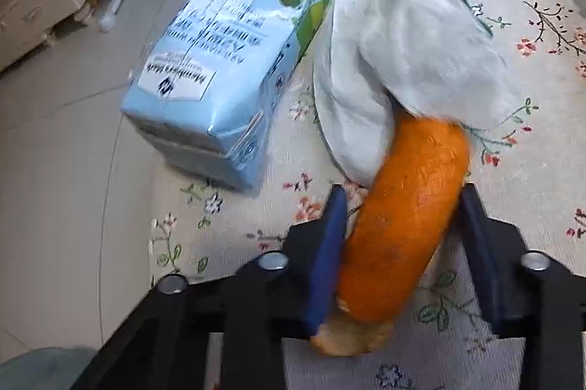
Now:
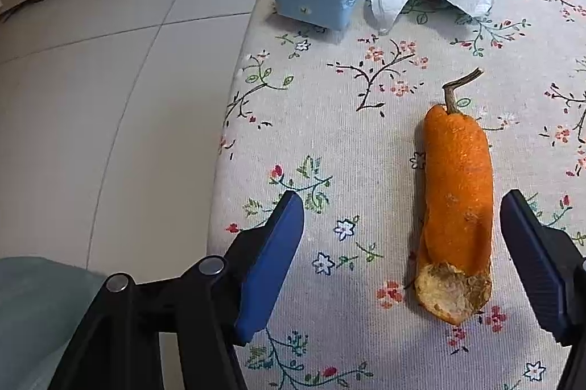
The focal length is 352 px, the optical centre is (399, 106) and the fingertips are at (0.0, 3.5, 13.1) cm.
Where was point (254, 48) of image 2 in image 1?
[159, 211]
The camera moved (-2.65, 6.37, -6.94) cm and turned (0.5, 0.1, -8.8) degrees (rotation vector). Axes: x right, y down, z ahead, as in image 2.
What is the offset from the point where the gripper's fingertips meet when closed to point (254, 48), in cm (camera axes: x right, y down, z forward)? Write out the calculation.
Same point in image 1: (159, 211)
Lens distortion: too large to triangulate
Depth ≈ 19.3 cm
Right of the camera ≈ -8.6 cm
Down from the camera ≈ -3.5 cm
Offset = (right, down, depth) - fingertips = (-8.6, -3.5, 19.3) - (0.0, 3.5, 13.1) = (-8.6, -7.0, 6.2) cm
Is that point where the fingertips would close? no
